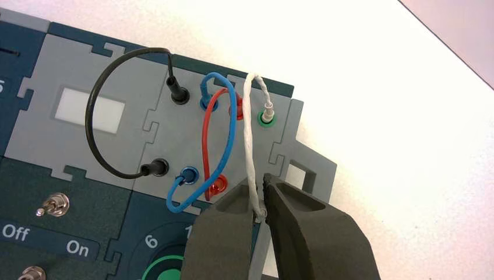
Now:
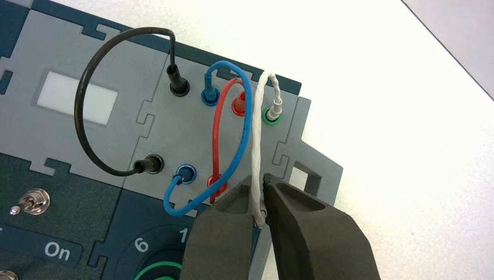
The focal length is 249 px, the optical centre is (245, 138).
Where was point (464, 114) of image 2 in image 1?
[465, 106]
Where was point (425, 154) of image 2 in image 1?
[426, 148]
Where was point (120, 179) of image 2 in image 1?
[129, 182]
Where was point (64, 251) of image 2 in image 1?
[84, 248]
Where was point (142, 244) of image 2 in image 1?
[152, 241]
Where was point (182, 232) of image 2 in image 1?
[187, 229]
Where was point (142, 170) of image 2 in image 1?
[148, 173]
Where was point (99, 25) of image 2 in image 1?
[106, 44]
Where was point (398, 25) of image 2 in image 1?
[393, 23]
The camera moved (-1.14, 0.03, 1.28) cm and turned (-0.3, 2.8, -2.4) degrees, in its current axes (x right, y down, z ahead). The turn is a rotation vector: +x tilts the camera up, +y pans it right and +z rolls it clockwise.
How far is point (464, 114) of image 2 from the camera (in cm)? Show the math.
Same point in image 1: (465, 106)
Lens distortion: small
With the camera's turn undone = (465, 106) rotated by (0.3, -2.8, 2.4) degrees = (445, 115)
Parallax in x = 445 − 464 = -19 px
Pixels from centre = 445 − 245 = 200 px
Depth = (focal length × move right − pixels from centre × move ahead) / parallax = (249 × (-1.14) − 200 × 1.28) / (-19) = (-283.86 − 256) / (-19) = -539.86 / (-19) = 28.4 cm
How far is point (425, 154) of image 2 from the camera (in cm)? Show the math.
Same point in image 1: (426, 148)
Lens distortion: small
With the camera's turn undone = (426, 148) rotated by (0.3, -2.8, 2.4) degrees = (407, 153)
Parallax in x = 407 − 425 = -18 px
Pixels from centre = 407 − 245 = 162 px
Depth = (focal length × move right − pixels from centre × move ahead) / parallax = (249 × (-1.14) − 162 × 1.28) / (-18) = (-283.86 − 207.36) / (-18) = -491.22 / (-18) = 27.3 cm
